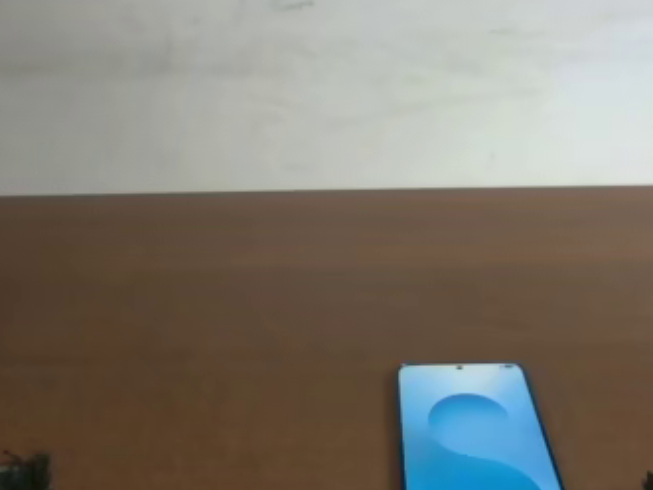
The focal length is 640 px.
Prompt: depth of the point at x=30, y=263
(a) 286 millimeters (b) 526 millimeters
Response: (b) 526 millimeters

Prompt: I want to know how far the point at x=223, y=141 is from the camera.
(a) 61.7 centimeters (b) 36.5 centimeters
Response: (a) 61.7 centimeters

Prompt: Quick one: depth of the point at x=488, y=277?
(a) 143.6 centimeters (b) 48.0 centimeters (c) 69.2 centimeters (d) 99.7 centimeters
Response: (b) 48.0 centimeters

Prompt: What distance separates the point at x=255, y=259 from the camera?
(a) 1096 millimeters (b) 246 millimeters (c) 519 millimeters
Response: (c) 519 millimeters

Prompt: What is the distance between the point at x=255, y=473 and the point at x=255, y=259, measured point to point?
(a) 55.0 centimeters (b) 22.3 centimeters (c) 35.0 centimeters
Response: (b) 22.3 centimeters

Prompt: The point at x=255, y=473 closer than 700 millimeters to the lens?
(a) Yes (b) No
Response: (a) Yes

